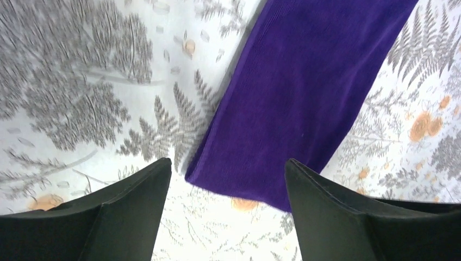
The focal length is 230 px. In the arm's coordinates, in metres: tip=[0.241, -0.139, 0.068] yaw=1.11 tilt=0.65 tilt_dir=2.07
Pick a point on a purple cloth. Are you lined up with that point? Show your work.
Purple cloth: pixel (321, 42)
Going straight down, the gripper lands at: (199, 132)
Gap right in the picture ≈ 0.120 m
Gap up in the picture ≈ 0.074 m
Picture right, in the arm's axes = (cos(yaw), sin(yaw)) = (cos(1.11), sin(1.11)) = (0.445, 0.896)
Picture up, in the arm's axes = (-sin(yaw), cos(yaw)) = (-0.896, 0.445)
Move = gap right × picture right + gap up × picture up = 0.120 × (0.445, 0.896) + 0.074 × (-0.896, 0.445) = (-0.013, 0.140) m
New position = tip + move = (0.241, -0.139) + (-0.013, 0.140) = (0.228, 0.001) m
Length of the move = √((-0.013)² + 0.140²) = 0.141 m
Lined up (within 0.02 m)? 0.141 ≥ 0.02, so no
